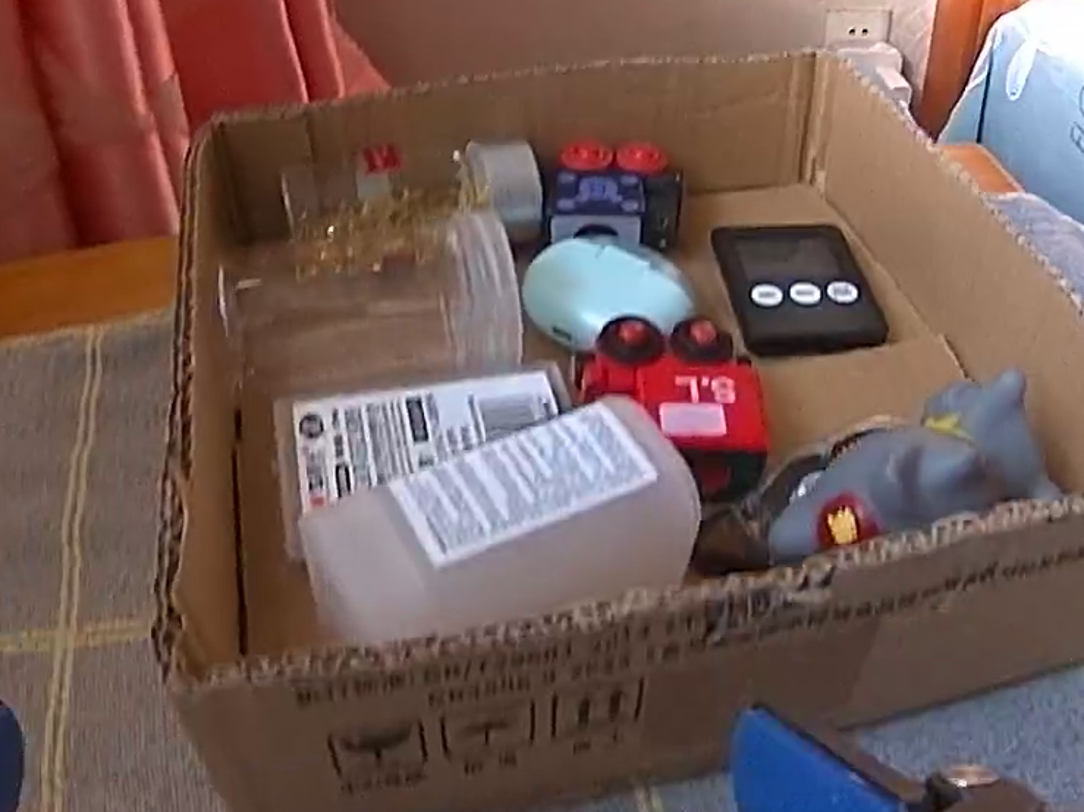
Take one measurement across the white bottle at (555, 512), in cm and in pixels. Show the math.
Real size ≈ 8.7 cm
Endpoints: (310, 567), (691, 483)
Size in pixels = √((691 - 310)² + (567 - 483)²) = 390 px
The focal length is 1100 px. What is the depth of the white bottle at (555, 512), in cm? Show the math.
Depth = focal length × real size / size in pixels = 1100 × 8.7 / 390 = 24.5 cm
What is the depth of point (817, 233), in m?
0.387
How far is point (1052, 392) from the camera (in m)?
0.281
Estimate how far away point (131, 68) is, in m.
0.510
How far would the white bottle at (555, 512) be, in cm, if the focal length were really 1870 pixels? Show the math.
Depth = focal length × real size / size in pixels = 1870 × 8.7 / 390 = 41.7 cm
